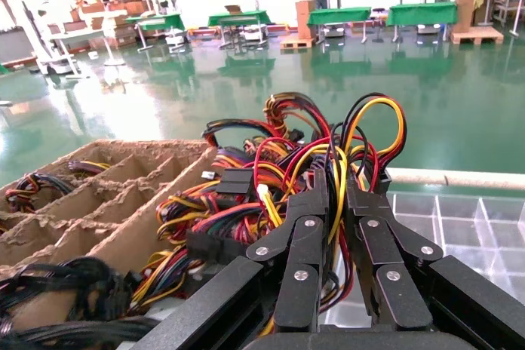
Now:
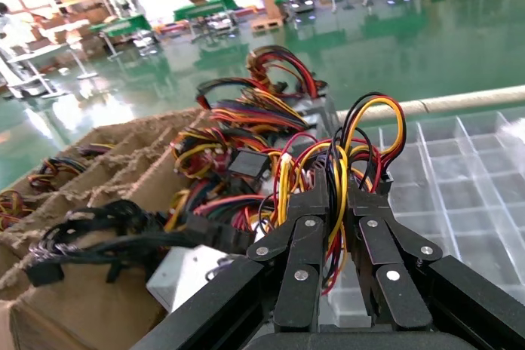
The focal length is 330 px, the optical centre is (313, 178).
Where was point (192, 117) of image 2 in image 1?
[197, 151]
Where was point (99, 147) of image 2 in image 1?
[92, 166]
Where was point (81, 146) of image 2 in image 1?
[74, 161]
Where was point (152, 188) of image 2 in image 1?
[132, 239]
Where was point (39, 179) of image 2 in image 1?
[17, 194]
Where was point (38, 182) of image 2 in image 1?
[15, 198]
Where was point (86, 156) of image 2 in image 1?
[76, 173]
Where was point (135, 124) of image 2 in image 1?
[136, 145]
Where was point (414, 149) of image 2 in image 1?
[427, 222]
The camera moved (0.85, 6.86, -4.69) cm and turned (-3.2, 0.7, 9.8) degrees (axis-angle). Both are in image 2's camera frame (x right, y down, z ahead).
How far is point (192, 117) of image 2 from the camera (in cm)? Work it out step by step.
Match in image 1: (197, 151)
Lens distortion: small
With the camera's turn undone = (197, 151) rotated by (3.2, -0.7, -9.8) degrees = (187, 153)
Parallax in y = 153 - 117 = 36 px
Pixels from centre = 153 - 178 = -25 px
Depth = (focal length · move down - pixels from centre · move ahead) / parallax = (330 · 6.86 - (-25) · (-4.69)) / 36 = (2263.8 - 117.25) / 36 = 2146.55 / 36 = 59.6 cm
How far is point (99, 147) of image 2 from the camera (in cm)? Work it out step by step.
Match in image 1: (92, 166)
Lens distortion: small
With the camera's turn undone = (92, 166) rotated by (3.2, -0.7, -9.8) degrees = (86, 186)
Parallax in y = 186 - 147 = 39 px
Pixels from centre = 186 - 178 = 8 px
Depth = (focal length · move down - pixels from centre · move ahead) / parallax = (330 · 6.86 - 8 · (-4.69)) / 39 = (2263.8 - (-37.52)) / 39 = 2301.32 / 39 = 59.0 cm
